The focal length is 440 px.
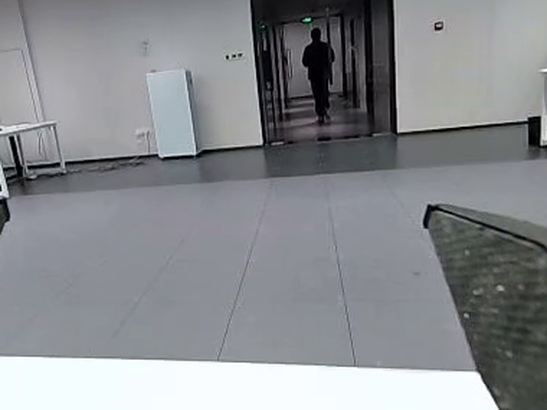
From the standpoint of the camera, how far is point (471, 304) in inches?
3.39

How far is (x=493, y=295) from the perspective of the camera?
8.0 centimetres

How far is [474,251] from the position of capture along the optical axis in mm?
85

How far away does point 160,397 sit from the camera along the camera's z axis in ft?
1.381

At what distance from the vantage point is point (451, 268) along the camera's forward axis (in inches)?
3.63

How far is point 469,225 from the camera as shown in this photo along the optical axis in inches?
3.38

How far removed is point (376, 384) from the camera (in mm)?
431

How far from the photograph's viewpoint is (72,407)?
411mm
